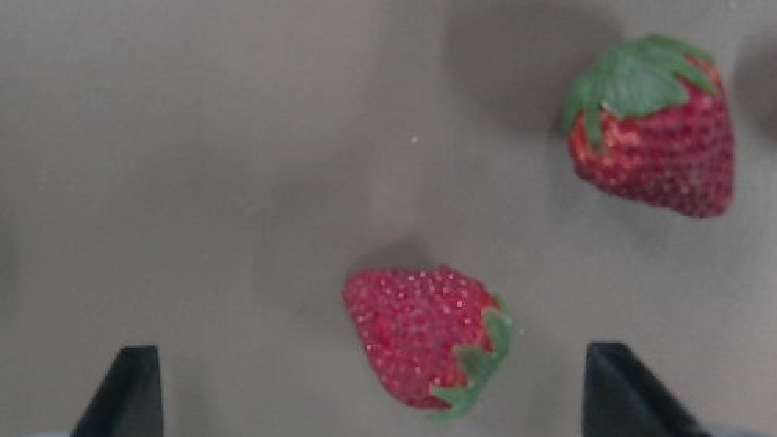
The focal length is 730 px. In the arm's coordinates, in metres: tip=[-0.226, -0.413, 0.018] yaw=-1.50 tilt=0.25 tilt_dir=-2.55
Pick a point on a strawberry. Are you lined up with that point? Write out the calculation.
Strawberry: at (647, 129)
Spot straight below the gripper: (371, 366)
Error right in the image: about 0.049 m
Error up in the image: about 0.055 m
Image right, in the arm's axes = (cos(yaw), sin(yaw)) = (cos(-1.50), sin(-1.50)) = (0.071, -0.997)
Image up, in the arm's axes = (-sin(yaw), cos(yaw)) = (0.997, 0.071)
Move = error right * image right + error up * image up = 0.049 * (0.071, -0.997) + 0.055 * (0.997, 0.071) = (0.058, -0.045) m
Goal = tip + move = (-0.226, -0.413) + (0.058, -0.045) = (-0.168, -0.458) m
Length of the move = sqrt(0.058^2 + (-0.045)^2) = 0.073 m
Lined up (within 0.02 m)? 0.073 >= 0.02, so no
